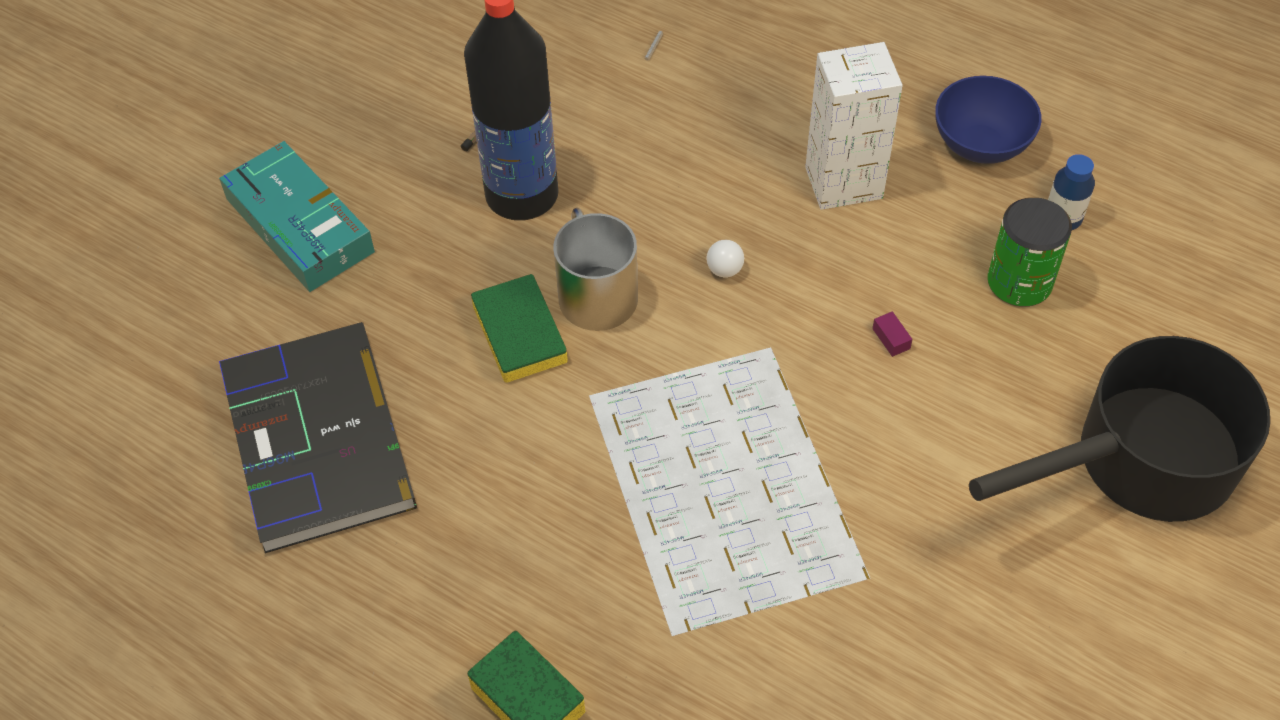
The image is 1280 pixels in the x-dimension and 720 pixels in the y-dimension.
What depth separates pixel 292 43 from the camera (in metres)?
2.040

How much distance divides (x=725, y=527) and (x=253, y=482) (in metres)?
0.492

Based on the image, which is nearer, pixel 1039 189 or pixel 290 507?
pixel 290 507

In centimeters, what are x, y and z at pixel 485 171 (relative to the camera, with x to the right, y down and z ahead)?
(-17.8, -21.7, 182.4)

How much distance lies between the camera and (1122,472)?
160.1cm

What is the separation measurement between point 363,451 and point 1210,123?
109.4cm

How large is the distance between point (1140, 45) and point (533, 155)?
80.7 centimetres

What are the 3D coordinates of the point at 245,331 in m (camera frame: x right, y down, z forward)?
(-0.444, -0.032, 1.786)

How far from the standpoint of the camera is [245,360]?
1.735 metres

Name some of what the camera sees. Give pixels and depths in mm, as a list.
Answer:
- bowl [987, 118]: 1941 mm
- can [1029, 251]: 1704 mm

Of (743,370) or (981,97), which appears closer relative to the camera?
(743,370)

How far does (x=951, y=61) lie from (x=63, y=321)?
1117 millimetres

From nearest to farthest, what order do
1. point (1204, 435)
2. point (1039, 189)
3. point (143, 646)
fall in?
point (143, 646)
point (1204, 435)
point (1039, 189)

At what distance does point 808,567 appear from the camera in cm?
160.9

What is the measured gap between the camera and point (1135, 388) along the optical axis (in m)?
1.718

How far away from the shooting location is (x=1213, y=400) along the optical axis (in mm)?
1689

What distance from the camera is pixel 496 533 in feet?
5.371

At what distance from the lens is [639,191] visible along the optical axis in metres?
1.892
